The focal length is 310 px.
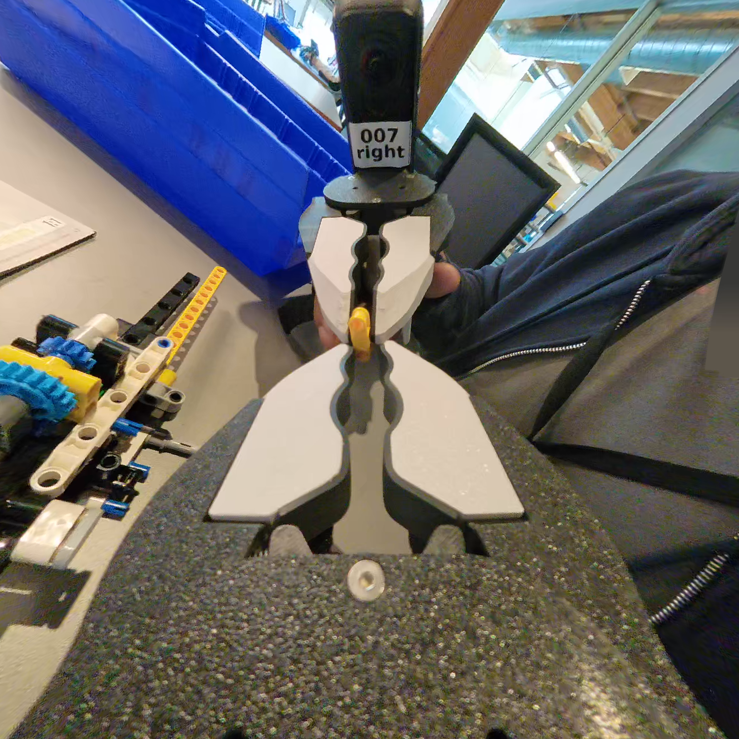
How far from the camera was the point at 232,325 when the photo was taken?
8.85 inches

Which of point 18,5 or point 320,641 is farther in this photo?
point 18,5

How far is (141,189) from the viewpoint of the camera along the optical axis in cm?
25.9

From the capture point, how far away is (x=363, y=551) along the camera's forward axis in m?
0.176

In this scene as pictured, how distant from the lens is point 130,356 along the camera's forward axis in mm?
127

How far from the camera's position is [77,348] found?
99mm

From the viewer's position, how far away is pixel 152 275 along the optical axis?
21.0 cm

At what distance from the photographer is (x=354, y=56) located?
0.161 meters

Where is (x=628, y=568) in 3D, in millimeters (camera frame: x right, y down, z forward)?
(153, 117, 183)

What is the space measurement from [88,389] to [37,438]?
21 mm

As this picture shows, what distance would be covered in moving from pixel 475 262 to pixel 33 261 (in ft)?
2.687

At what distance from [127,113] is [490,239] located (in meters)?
0.736

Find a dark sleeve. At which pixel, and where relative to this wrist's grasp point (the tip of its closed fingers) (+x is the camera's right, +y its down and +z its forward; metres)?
(579,288), offset (0.192, -0.064, 0.138)

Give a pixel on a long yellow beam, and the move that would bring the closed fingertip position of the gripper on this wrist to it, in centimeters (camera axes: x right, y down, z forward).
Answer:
(195, 308), offset (-10.2, -2.7, 4.0)

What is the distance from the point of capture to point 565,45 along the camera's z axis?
306.1cm

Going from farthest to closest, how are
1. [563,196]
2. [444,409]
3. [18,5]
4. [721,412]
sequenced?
[563,196] > [18,5] > [721,412] > [444,409]

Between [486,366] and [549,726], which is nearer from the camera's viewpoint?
[549,726]

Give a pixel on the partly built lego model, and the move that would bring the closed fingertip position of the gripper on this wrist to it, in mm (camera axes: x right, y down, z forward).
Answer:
(79, 400), offset (-91, 20, -46)

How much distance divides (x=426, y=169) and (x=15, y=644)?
125.7 cm

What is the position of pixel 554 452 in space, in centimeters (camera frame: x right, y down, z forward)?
(14.2, 6.4, 23.8)
